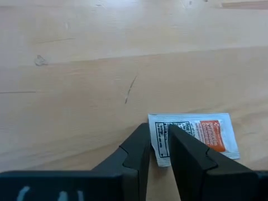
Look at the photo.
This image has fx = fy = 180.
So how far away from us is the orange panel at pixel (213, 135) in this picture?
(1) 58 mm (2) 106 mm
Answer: 2
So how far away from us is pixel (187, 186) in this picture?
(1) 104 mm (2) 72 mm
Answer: 2
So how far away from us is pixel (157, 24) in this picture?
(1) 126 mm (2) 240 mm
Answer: 1
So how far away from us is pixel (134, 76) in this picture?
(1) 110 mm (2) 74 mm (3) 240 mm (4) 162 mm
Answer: 1
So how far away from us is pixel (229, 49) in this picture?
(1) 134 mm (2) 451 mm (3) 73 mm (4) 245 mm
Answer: 1
